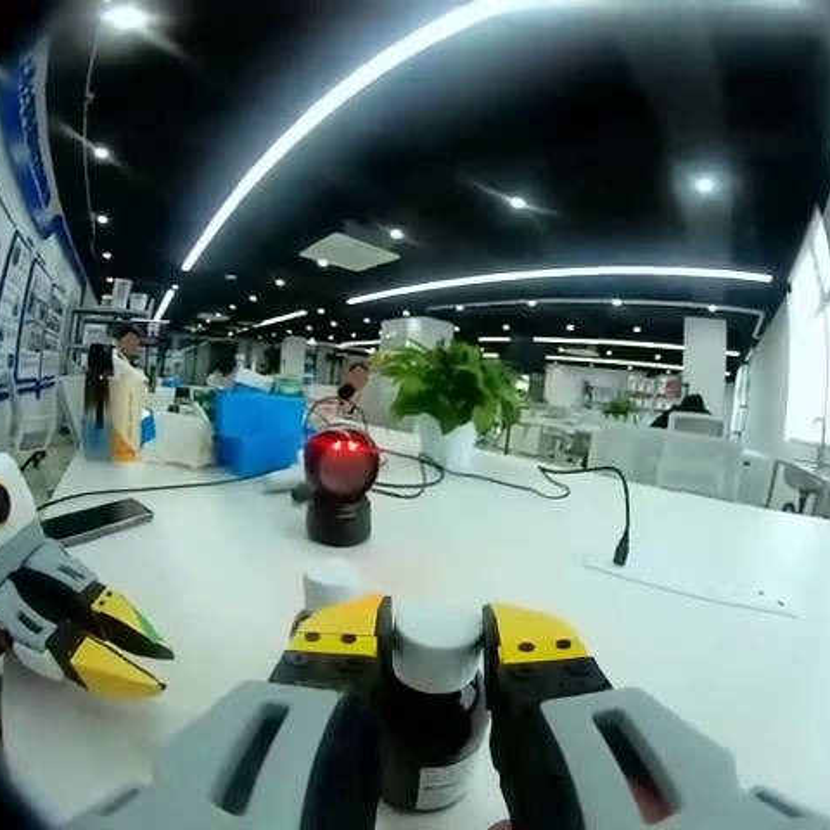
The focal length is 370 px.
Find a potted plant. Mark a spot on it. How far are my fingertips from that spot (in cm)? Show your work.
Where the fingertips would meet: pixel (481, 575), depth ~ 12.8 cm
Potted plant: pixel (457, 389), depth ~ 81.3 cm
Ahead = object depth - fingertip depth = 81.3 - 12.8 = 68.5 cm
Right of the fingertips ~ 0.4 cm
Down from the fingertips ~ -13.8 cm
Distance = sqrt(ahead**2 + right**2 + down**2) = sqrt(68.5**2 + 0.4**2 + (-13.8)**2) = 69.9 cm
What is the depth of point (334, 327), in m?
5.17
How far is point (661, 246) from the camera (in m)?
2.94
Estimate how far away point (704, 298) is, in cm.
373.2
